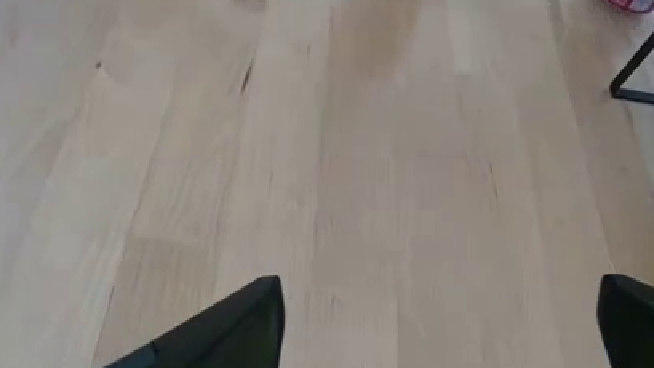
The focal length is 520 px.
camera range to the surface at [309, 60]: 14.6 in
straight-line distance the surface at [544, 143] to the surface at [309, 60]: 6.9 in
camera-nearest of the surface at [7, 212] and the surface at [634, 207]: the surface at [7, 212]
